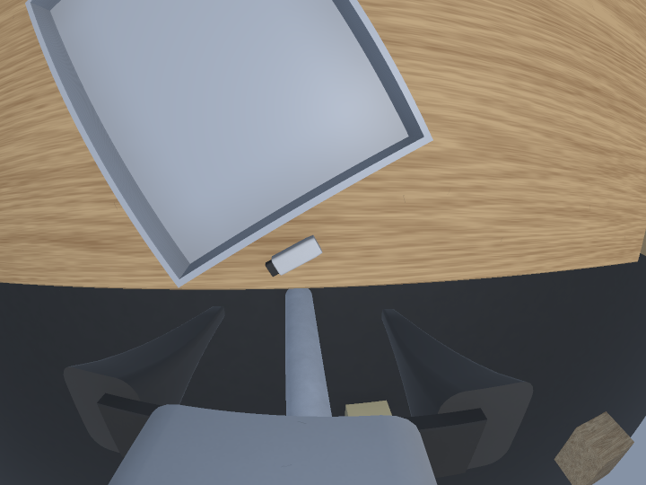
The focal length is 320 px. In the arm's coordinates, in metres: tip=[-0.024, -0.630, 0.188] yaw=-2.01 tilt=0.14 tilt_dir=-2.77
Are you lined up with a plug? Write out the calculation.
Plug: at (293, 256)
Where the gripper would land: (296, 251)
Offset right in the picture ≈ -0.002 m
Offset up in the picture ≈ -0.004 m
Picture right, in the arm's axes = (cos(yaw), sin(yaw)) = (cos(-2.01), sin(-2.01)) = (-0.425, -0.905)
Picture up, in the arm's axes = (-sin(yaw), cos(yaw)) = (0.905, -0.425)
Move = offset right × picture right + offset up × picture up = -0.002 × (-0.425, -0.905) + (-0.004) × (0.905, -0.425) = (-0.003, 0.004) m
Goal = tip + move = (-0.024, -0.630) + (-0.003, 0.004) = (-0.027, -0.626) m
Length of the move = √((-0.003)² + 0.004²) = 0.005 m
Lined up (within 0.02 m)? 0.005 < 0.02, so yes
